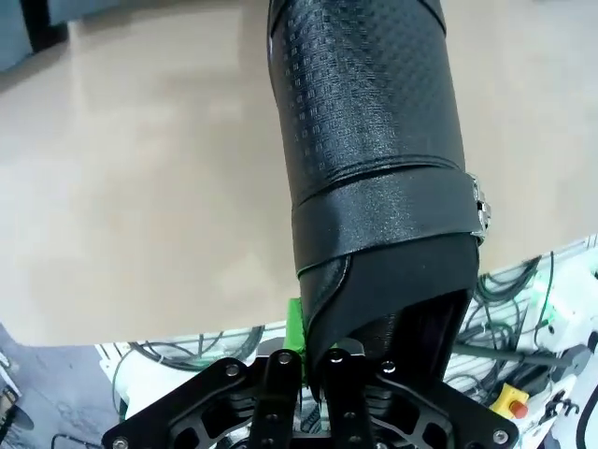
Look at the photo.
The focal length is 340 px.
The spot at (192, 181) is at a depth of 26.9 cm.
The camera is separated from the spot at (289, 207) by 28.8 cm.
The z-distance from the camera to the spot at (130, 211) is 27.2 cm.
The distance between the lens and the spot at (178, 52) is 22.7 cm.
